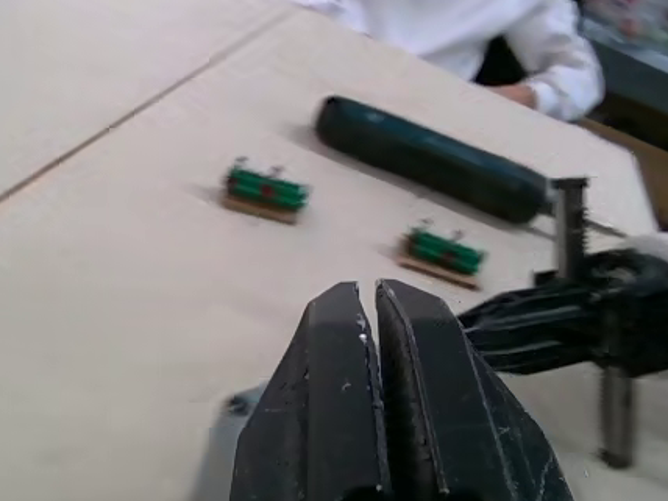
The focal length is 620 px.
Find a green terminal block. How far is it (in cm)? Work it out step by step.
Position in the image: (258, 194)
Edge pixels: (225, 180), (306, 202)
Span in the image = √((306 - 225)² + (202 - 180)²) = 84 px
Real span ≈ 4.7 cm
Distance = focal length × real span / span in the image = 620 × 4.7 / 84 = 34.7 cm
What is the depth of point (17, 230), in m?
0.276
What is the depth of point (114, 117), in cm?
37.1
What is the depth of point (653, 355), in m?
0.243
